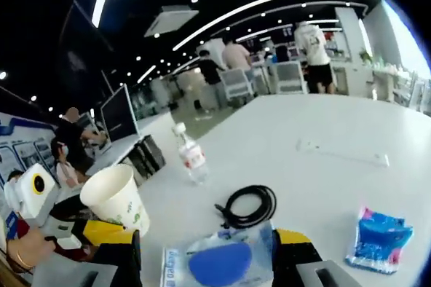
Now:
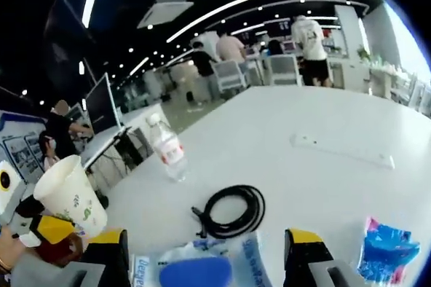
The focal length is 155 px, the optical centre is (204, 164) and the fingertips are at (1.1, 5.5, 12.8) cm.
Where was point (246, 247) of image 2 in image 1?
[263, 233]
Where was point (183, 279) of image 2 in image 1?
[210, 264]
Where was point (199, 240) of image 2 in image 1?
[222, 230]
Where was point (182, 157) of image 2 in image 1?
[203, 163]
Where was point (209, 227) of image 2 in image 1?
[230, 220]
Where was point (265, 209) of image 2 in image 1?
[276, 203]
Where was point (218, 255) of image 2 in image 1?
[240, 241]
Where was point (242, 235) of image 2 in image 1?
[259, 224]
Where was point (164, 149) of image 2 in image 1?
[189, 155]
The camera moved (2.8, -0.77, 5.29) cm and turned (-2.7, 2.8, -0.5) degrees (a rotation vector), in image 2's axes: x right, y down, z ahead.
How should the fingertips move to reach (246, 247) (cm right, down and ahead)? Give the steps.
Match in image 1: (263, 233)
Lens distortion: significant, but it mostly cancels in the depth
With the camera's turn undone = (263, 233) rotated by (2.7, -2.8, 0.5) degrees = (253, 224)
Parallax in y = 224 − 247 = -23 px
Pixels from centre = 224 − 164 = 60 px
Depth = (focal length × move down − pixels from centre × move ahead) / parallax = (155 × (-0.77) − 60 × 5.29) / (-23) = (-119.35 − 317.4) / (-23) = -436.75 / (-23) = 19.0 cm
Right of the camera ≈ 5.9 cm
Down from the camera ≈ 11.7 cm
Offset = (right, down, depth) − fingertips = (5.9, 11.7, 19.0) − (1.1, 5.5, 12.8) = (4.8, 6.2, 6.2) cm
Would the fingertips close on that exact spot? no
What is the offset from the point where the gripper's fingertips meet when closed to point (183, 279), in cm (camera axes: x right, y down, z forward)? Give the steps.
Match in image 1: (210, 264)
Lens distortion: too large to triangulate
Depth by eye ≈ 17.4 cm
Right of the camera ≈ -3.1 cm
Down from the camera ≈ 16.3 cm
Offset = (right, down, depth) − fingertips = (-3.1, 16.3, 17.4) − (1.1, 5.5, 12.8) = (-4.2, 10.8, 4.6) cm
Would the fingertips close on that exact spot? no
